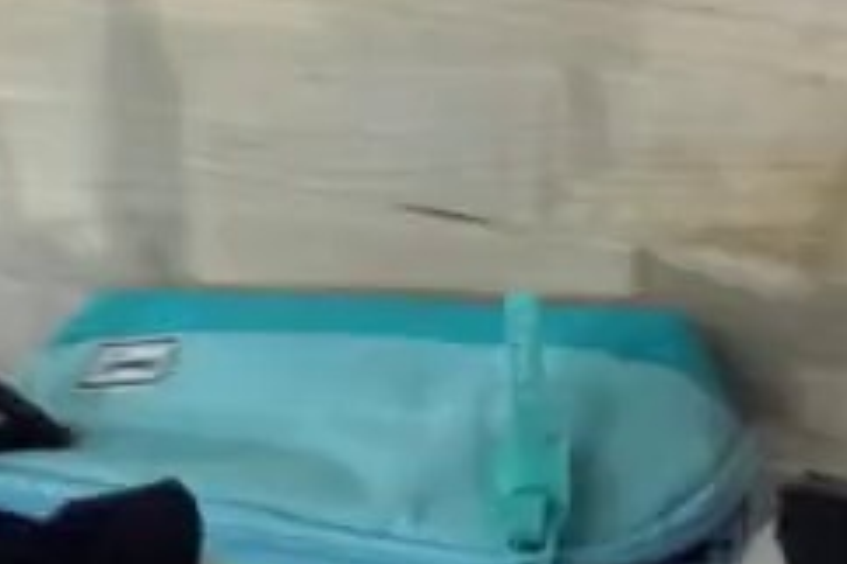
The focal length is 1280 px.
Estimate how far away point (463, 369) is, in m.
0.332
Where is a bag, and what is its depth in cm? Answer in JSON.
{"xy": [467, 460], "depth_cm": 30.5}
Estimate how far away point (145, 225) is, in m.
0.421
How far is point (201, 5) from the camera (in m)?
0.397
